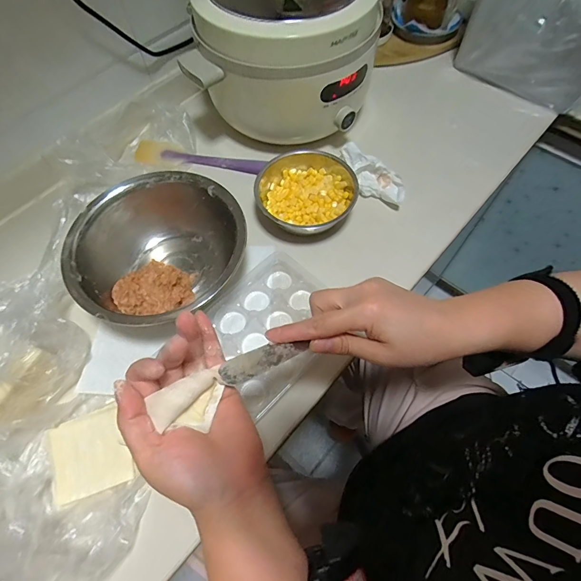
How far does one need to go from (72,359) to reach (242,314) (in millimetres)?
203

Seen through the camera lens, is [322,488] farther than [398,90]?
No

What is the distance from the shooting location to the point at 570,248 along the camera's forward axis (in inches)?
31.99

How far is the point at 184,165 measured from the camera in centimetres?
58.8

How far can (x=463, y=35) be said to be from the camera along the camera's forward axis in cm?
65.1

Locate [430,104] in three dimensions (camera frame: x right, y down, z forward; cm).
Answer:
(27.5, -36.6, 70.5)

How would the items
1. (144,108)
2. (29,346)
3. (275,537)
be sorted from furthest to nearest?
(144,108) > (29,346) > (275,537)

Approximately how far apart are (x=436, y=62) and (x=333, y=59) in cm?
30.9

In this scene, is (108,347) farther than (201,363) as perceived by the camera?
Yes

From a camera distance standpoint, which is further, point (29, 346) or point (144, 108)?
point (144, 108)

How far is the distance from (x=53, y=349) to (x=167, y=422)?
0.26 m

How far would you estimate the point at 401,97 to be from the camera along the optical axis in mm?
707

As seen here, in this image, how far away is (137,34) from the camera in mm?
551

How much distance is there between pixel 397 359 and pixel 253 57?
431 millimetres

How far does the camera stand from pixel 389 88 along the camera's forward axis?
2.271ft

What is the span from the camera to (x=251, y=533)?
228 mm

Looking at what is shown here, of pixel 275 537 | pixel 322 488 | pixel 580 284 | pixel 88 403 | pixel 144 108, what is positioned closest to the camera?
pixel 275 537

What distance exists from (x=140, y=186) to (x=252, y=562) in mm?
437

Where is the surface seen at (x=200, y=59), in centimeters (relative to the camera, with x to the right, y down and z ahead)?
(-12.4, -31.6, 49.2)

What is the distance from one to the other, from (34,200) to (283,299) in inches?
17.17

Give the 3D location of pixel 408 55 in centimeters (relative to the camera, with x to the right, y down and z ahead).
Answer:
(22.5, -44.9, 68.6)

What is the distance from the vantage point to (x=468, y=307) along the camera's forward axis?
0.968ft

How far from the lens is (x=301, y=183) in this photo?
542 mm
